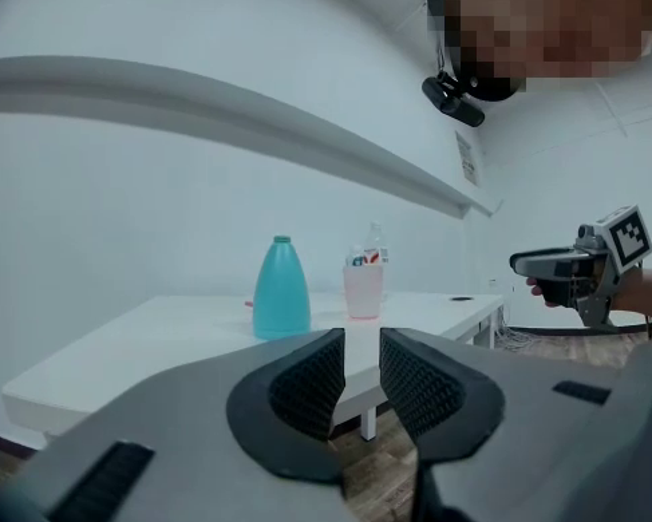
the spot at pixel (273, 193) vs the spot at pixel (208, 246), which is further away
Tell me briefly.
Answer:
Looks like the spot at pixel (273, 193).
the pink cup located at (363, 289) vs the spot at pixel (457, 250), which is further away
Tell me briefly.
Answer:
Looks like the spot at pixel (457, 250).
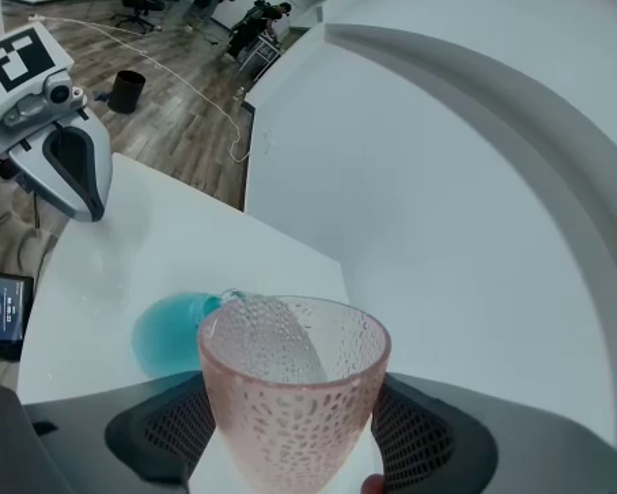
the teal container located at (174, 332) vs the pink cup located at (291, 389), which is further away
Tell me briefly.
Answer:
Looks like the teal container.
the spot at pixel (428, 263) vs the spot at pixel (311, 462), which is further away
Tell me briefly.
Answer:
Looks like the spot at pixel (428, 263).
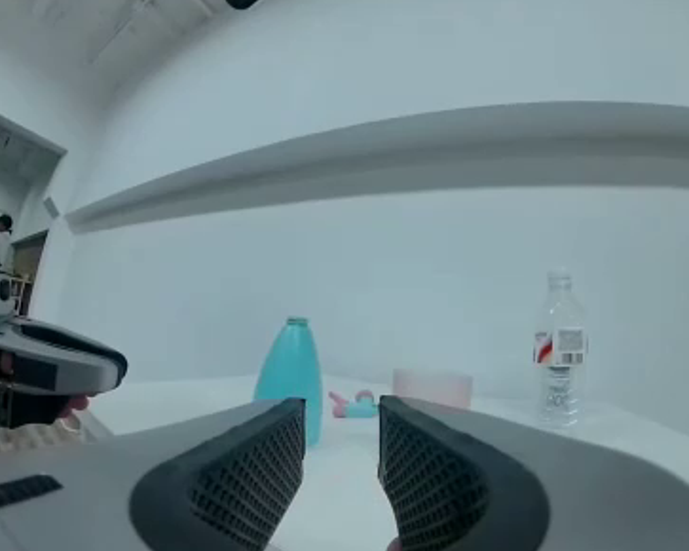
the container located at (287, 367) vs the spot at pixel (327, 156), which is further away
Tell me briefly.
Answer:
Looks like the spot at pixel (327, 156).
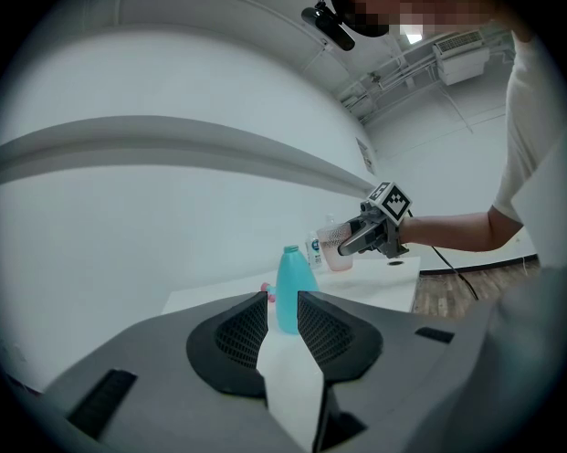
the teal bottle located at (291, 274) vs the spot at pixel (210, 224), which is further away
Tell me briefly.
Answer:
Looks like the spot at pixel (210, 224).
